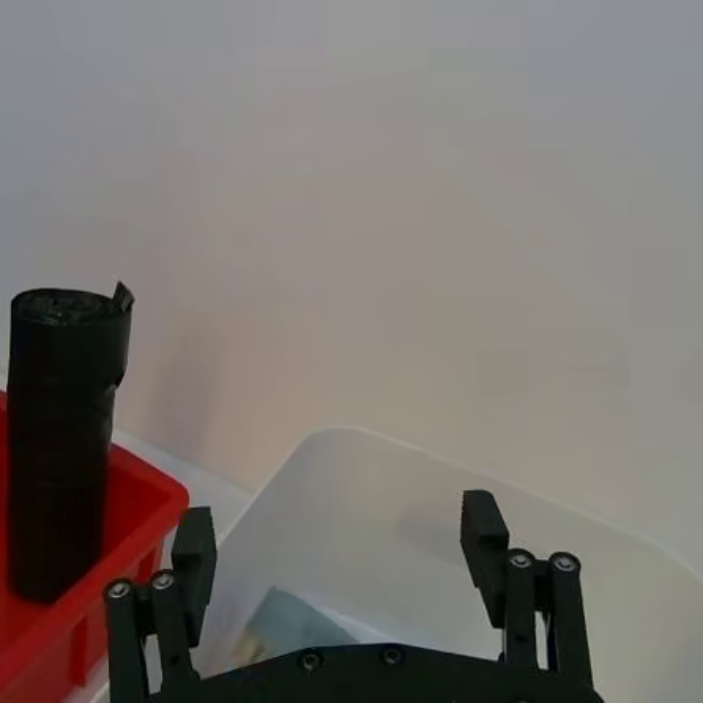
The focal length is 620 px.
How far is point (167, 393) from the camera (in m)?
0.433
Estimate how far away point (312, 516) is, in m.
0.315
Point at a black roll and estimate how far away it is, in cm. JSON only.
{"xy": [68, 333], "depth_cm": 25.4}
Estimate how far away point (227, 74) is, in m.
0.340
